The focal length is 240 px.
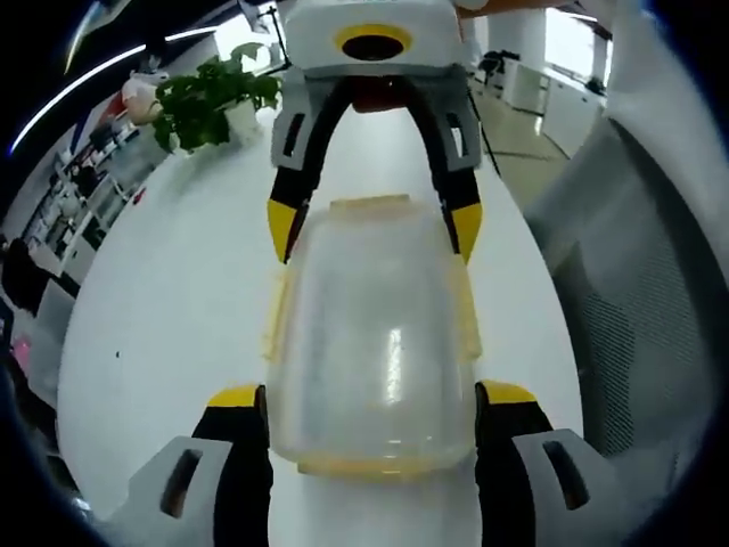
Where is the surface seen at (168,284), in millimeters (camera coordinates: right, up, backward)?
(-298, -15, -263)

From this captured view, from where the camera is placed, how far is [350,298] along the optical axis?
0.19 m

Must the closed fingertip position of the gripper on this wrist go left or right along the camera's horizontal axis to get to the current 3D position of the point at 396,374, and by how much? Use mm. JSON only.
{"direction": "right", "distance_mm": 20}

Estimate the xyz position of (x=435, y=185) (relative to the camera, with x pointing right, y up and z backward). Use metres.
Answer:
(0.040, 0.055, -0.138)

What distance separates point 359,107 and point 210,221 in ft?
1.04

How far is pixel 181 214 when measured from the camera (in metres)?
0.36

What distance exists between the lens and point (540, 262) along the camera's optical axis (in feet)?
0.69

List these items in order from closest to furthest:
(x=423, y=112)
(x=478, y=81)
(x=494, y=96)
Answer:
1. (x=423, y=112)
2. (x=494, y=96)
3. (x=478, y=81)

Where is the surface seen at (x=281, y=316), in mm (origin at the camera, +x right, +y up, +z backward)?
(-70, -33, -181)

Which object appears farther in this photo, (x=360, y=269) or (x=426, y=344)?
(x=360, y=269)

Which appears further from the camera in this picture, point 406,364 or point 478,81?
point 478,81

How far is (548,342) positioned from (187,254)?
0.46 meters

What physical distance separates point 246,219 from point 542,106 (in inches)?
154.59

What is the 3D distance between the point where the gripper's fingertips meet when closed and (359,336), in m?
0.05

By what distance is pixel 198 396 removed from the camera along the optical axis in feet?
0.57

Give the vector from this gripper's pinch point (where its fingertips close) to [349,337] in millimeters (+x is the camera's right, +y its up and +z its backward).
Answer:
(-13, 4, -47)

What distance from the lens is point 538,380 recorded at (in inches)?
5.97

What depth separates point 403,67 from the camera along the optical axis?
3.31 inches

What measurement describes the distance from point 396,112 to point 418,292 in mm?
483

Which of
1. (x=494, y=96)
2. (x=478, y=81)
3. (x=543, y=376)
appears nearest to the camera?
(x=543, y=376)

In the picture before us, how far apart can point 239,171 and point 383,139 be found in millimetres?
289

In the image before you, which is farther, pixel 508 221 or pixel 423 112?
pixel 508 221

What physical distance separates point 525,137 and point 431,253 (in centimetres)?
272.9

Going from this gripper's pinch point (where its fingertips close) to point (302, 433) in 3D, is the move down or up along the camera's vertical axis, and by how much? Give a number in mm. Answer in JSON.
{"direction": "down", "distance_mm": 65}

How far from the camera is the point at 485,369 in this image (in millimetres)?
167

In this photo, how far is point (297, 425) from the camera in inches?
5.86

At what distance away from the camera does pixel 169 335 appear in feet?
0.71
